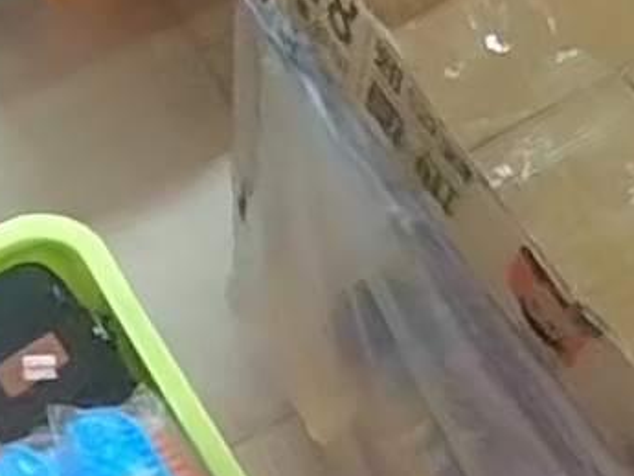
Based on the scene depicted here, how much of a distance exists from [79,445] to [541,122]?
1.539 feet

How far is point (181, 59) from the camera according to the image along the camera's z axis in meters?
1.79

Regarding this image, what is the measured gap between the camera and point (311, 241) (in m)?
1.07

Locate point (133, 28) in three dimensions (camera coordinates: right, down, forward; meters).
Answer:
(-0.295, -0.337, 1.762)

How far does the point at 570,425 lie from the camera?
0.81 metres

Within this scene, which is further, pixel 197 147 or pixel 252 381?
pixel 197 147

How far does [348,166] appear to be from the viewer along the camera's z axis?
0.89 meters

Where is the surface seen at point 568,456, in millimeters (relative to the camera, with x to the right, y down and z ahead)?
(179, 157, 809)

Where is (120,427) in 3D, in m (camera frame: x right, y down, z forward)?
(-0.122, 0.117, 0.679)

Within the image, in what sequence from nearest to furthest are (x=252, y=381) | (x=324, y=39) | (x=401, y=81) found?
(x=401, y=81) < (x=324, y=39) < (x=252, y=381)

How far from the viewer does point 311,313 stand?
1.16m

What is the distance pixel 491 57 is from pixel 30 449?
1.644ft

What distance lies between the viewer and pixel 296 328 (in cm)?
122.8

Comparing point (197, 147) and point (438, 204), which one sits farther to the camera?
point (197, 147)

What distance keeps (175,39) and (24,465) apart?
1.22 m

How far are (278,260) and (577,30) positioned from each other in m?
0.39

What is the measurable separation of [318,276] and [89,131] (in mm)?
835

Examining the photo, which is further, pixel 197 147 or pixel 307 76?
pixel 197 147

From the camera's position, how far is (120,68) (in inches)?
70.21

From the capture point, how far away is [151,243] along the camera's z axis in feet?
6.06

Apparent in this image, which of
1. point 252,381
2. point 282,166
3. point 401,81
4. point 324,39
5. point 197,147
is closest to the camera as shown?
point 401,81

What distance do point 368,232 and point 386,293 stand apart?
6.5 centimetres

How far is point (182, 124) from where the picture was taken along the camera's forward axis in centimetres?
182.2
